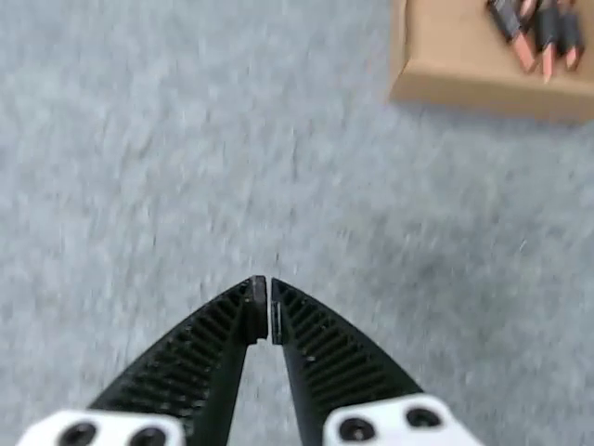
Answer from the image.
Q: What depth does the camera see the counter @ (139, 139) at? Measure in mm. A rough figure will do. Write numbers in words.
A: Three hundred six millimetres.
Q: Estimate the camera's range to the surface at (54, 181). Measure in mm. A rough figure will do. Write numbers in words.
A: Two hundred ninety-eight millimetres.
Q: What's the distance between the counter @ (139, 139) and the surface at (54, 181)? Measure in mm. A rough figure will do. Write numbers in words.
A: Sixty-five millimetres.
Q: What's the z-distance of the surface at (340, 69) from the camera? Measure in mm. A rough figure will do. Write numbers in words.
A: Three hundred nineteen millimetres.
